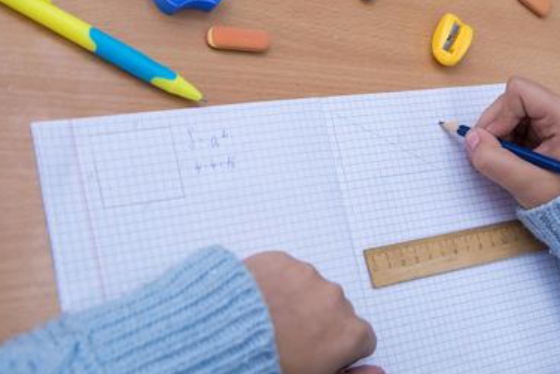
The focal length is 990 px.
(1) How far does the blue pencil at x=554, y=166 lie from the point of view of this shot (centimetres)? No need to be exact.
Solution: Roughly 56cm from the viewpoint.
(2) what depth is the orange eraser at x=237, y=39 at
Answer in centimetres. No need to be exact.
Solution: Close to 55cm.
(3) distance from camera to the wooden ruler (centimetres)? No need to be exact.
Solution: 57cm, roughly.
